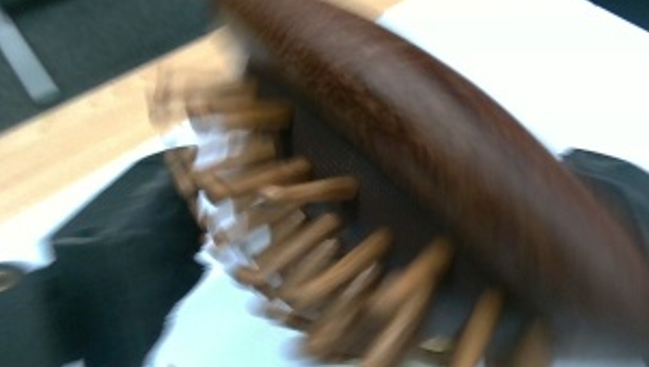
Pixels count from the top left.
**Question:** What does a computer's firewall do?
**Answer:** It monitors network traffic and blocks connections that its rules don't allow.

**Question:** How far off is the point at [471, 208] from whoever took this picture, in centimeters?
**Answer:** 6.0

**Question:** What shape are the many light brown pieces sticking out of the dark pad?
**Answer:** Thin, rounded pegs

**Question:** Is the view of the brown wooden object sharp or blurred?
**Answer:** It is blurred, as if there was movement when the photo was taken.

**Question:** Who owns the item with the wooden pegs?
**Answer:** The photo can't tell me who owns it.

